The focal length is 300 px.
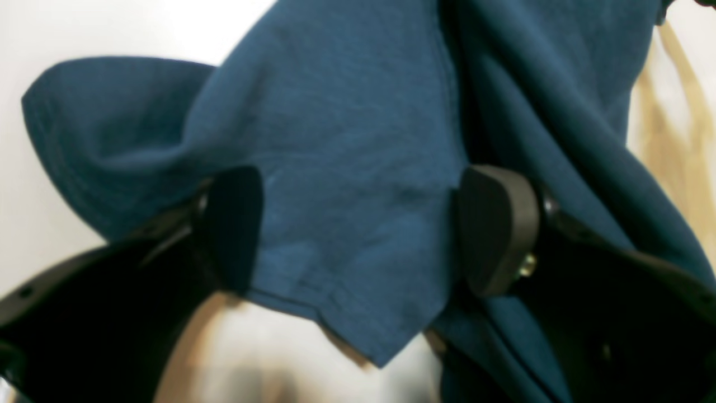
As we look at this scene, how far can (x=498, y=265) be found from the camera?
7.5 centimetres

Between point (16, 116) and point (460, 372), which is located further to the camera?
point (460, 372)

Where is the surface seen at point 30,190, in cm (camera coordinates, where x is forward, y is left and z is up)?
(9.2, 10.3, 0.4)

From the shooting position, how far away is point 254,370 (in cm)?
11.4

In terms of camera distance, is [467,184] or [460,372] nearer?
[467,184]

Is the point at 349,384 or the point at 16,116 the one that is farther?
the point at 349,384

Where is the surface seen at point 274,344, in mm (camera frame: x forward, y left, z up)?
(116, 34, -54)

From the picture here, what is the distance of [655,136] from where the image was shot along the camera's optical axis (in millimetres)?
187

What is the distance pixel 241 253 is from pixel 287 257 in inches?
0.71

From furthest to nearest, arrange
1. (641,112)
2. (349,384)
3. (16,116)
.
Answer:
(641,112) → (349,384) → (16,116)

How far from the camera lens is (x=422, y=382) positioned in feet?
0.45

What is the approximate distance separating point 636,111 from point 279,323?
0.23 m

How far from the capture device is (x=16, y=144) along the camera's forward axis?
0.09 m

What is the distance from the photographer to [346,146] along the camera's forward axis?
0.358ft

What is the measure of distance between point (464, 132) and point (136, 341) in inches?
4.72

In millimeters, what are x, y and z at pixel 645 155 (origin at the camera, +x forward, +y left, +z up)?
(184, -173, 30)

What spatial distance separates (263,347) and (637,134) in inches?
9.31

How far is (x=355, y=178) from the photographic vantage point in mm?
108

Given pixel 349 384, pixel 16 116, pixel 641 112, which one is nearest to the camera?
pixel 16 116

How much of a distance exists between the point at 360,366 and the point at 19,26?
6.64 inches

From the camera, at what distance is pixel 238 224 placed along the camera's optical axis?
84 millimetres

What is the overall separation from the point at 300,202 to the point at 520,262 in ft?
0.23

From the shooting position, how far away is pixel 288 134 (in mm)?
104
